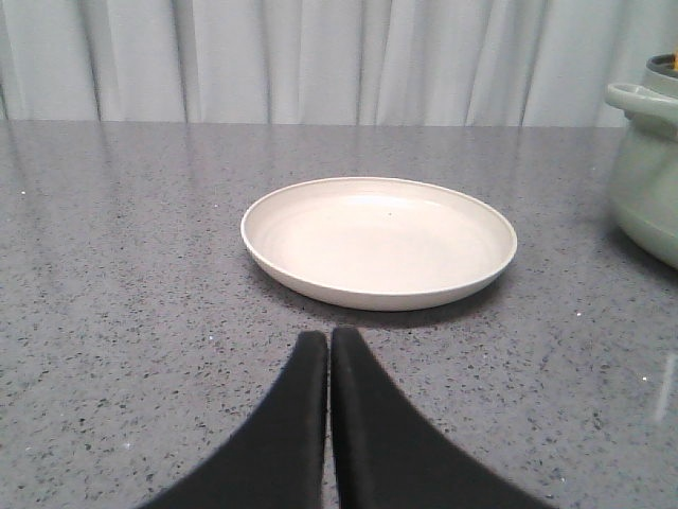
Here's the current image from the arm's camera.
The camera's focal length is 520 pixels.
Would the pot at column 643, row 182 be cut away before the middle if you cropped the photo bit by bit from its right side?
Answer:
yes
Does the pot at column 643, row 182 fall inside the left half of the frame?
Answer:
no
